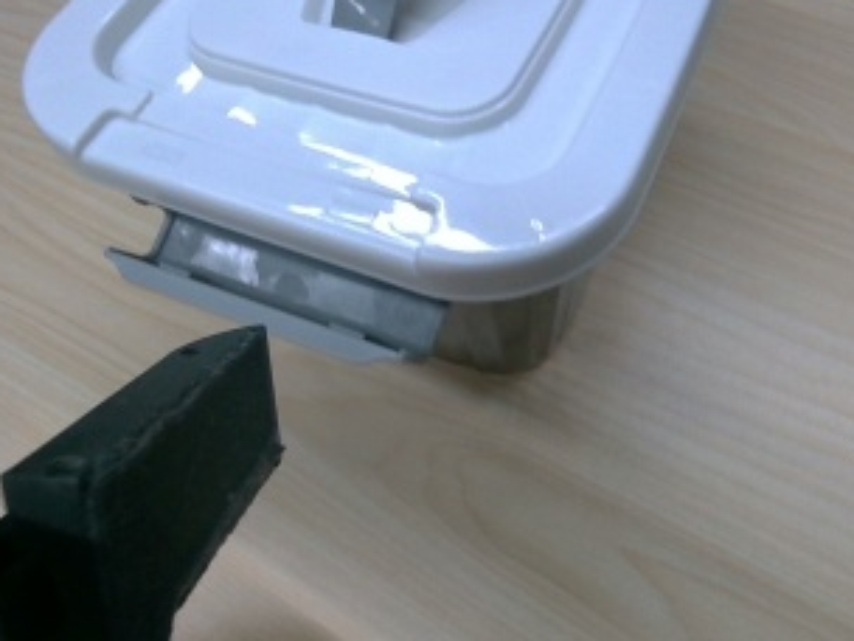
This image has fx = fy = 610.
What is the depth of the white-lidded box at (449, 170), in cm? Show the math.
True span ≈ 14.2 cm
Endpoints: (80, 170), (655, 170)
Span in pixels = 655 − 80 = 575 px
Depth = focal length × true span ÷ span in pixels = 610 × 14.2 ÷ 575 = 15.1 cm
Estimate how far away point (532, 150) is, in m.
0.15
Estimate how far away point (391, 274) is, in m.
0.14
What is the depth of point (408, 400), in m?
0.25
